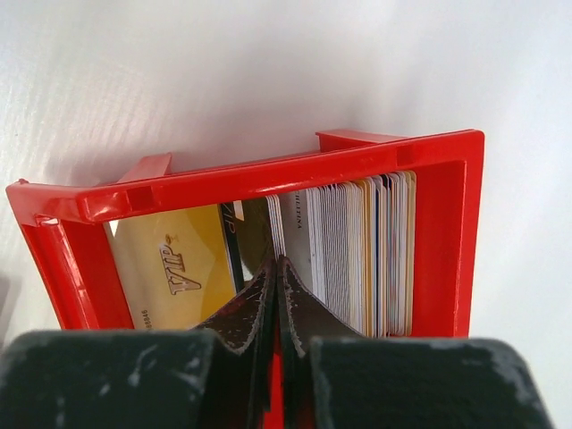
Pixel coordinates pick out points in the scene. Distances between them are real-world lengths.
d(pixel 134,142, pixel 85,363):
15.7 centimetres
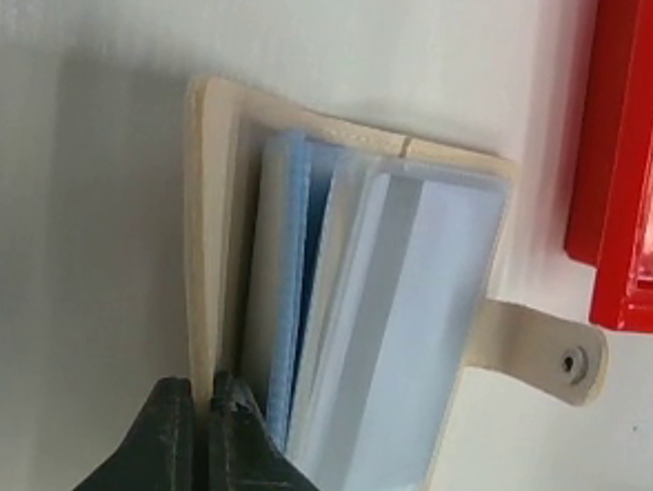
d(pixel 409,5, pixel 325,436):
10.5 centimetres
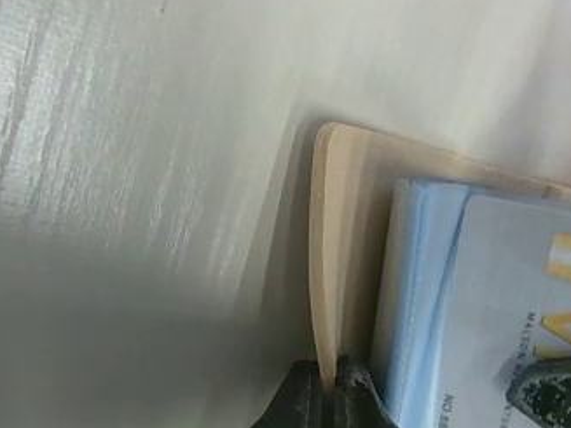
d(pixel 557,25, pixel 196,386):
13.7 centimetres
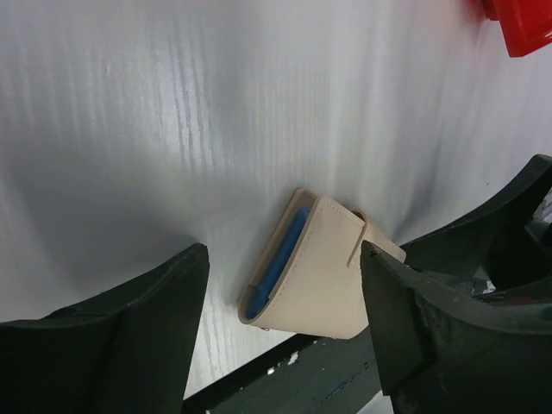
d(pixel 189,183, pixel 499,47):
28.9 centimetres
